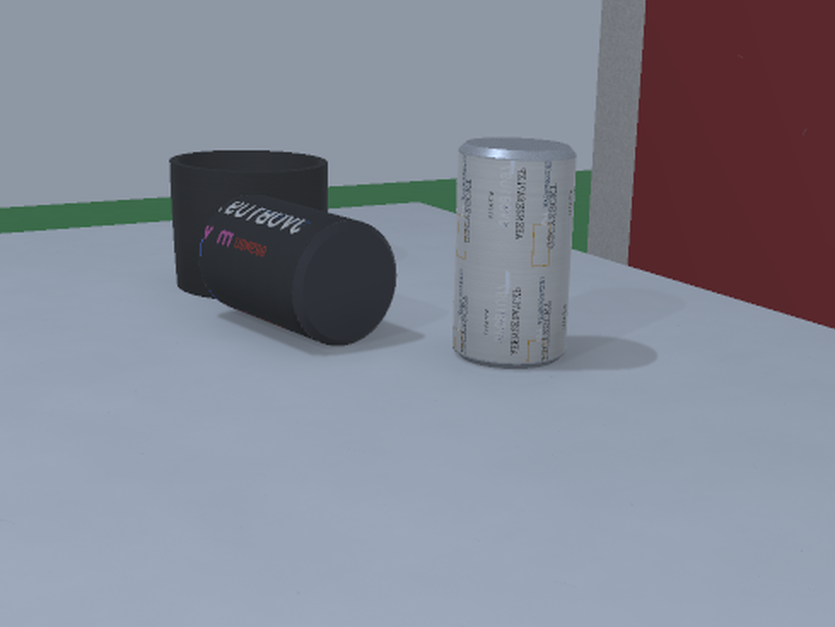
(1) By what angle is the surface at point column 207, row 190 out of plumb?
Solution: Roughly 1°
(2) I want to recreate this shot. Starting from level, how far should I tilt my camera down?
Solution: Roughly 15°
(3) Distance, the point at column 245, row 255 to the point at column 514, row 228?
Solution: Roughly 16.8 centimetres
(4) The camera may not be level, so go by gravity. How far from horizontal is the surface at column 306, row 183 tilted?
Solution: Roughly 90°
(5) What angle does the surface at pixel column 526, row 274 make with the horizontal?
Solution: Roughly 90°
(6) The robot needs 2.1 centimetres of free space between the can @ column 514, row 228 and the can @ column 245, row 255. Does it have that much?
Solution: Yep
